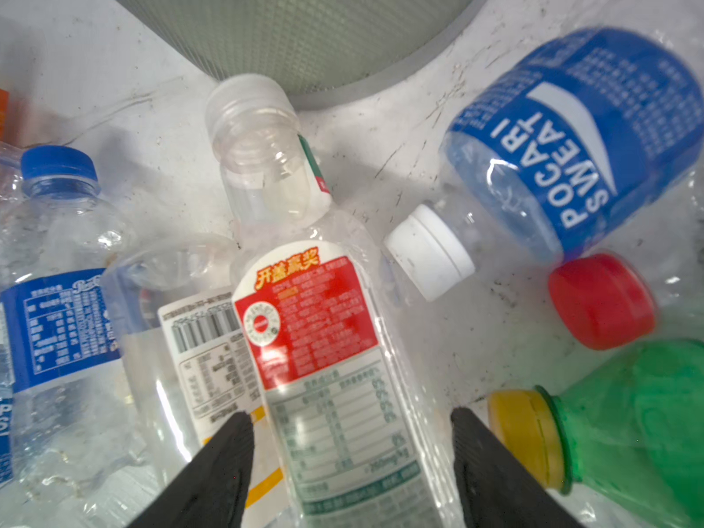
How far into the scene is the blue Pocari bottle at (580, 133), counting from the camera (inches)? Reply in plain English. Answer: The camera is separated from the blue Pocari bottle at (580, 133) by 3.2 inches.
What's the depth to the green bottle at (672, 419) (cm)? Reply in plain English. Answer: The green bottle at (672, 419) appears at a camera distance of 9.2 centimetres.
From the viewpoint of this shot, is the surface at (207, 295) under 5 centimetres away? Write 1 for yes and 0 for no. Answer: 0
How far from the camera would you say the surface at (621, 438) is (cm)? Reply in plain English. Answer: The surface at (621, 438) sits 9.6 centimetres from the camera.
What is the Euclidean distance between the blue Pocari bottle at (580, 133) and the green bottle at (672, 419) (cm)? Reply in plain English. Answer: distance from the blue Pocari bottle at (580, 133) to the green bottle at (672, 419) is roughly 8.6 centimetres
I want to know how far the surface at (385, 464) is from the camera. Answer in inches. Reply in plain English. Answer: From the viewpoint of this photo, the surface at (385, 464) is 3.3 inches away.
